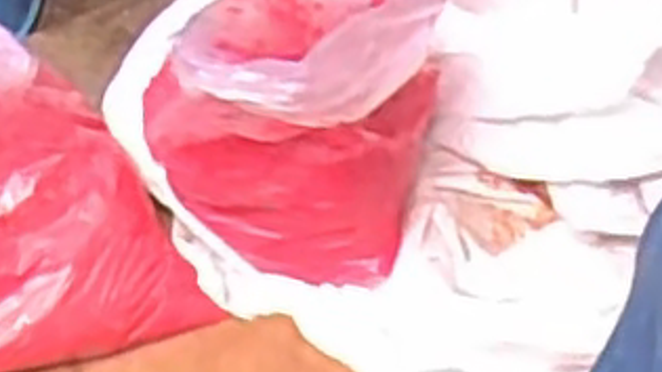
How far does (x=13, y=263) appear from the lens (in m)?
0.747

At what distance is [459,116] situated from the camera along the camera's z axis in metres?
0.851

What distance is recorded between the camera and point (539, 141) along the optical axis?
0.832m

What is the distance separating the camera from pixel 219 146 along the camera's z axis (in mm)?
738

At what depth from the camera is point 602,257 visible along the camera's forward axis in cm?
77.0

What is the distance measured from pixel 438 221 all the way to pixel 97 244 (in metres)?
0.204

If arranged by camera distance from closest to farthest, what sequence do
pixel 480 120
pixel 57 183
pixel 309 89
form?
pixel 309 89 < pixel 57 183 < pixel 480 120

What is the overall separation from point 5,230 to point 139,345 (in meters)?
0.108

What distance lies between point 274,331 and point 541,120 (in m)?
0.208

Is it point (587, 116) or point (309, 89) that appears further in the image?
point (587, 116)

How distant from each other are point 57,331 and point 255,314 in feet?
0.394

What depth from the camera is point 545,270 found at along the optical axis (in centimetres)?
78.8

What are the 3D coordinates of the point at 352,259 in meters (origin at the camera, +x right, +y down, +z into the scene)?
(0.012, 0.043, 0.795)

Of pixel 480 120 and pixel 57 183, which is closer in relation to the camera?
pixel 57 183

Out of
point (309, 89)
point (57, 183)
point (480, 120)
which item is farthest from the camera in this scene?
point (480, 120)

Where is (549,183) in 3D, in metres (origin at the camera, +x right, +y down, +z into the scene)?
(0.131, -0.002, 0.825)

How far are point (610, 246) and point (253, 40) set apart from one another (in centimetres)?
23.3

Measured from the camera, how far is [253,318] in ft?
2.619

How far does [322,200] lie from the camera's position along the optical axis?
77.4 cm

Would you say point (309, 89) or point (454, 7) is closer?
point (309, 89)

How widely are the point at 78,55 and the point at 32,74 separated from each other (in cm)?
13.7

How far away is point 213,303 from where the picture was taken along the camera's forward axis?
2.621 ft

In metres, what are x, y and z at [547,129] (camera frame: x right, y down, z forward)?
(0.131, -0.035, 0.827)
